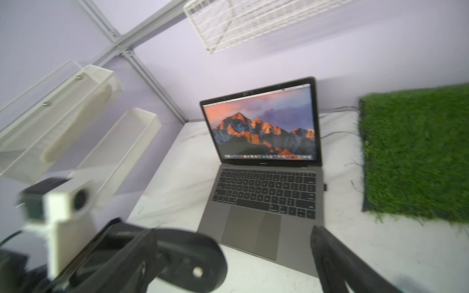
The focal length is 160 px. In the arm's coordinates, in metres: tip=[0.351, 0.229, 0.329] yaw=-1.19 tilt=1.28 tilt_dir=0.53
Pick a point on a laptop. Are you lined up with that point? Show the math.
Laptop: pixel (264, 210)
Where the gripper would land, going straight down: (308, 292)
Error right in the picture ~ -0.057 m
Error up in the picture ~ 0.145 m
Picture right, in the arm's axes = (cos(yaw), sin(yaw)) = (cos(-1.19), sin(-1.19)) = (0.372, -0.928)
Picture up, in the arm's axes = (-sin(yaw), cos(yaw)) = (0.928, 0.372)
Move = error right * picture right + error up * picture up = -0.057 * (0.372, -0.928) + 0.145 * (0.928, 0.372) = (0.113, 0.107) m
Target = tip + move = (0.351, 0.229) + (0.113, 0.107) = (0.464, 0.336) m
Length of the move = sqrt(0.113**2 + 0.107**2) = 0.156 m
Lined up (within 0.02 m)? 0.156 >= 0.02, so no
